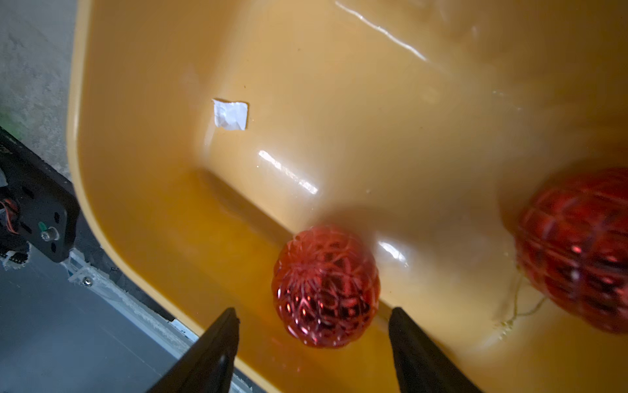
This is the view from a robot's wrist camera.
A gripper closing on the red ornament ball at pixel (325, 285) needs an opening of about 53mm.
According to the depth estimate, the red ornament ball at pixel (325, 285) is 99mm from the camera.
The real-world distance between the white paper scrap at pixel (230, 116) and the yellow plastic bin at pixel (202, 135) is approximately 22mm.
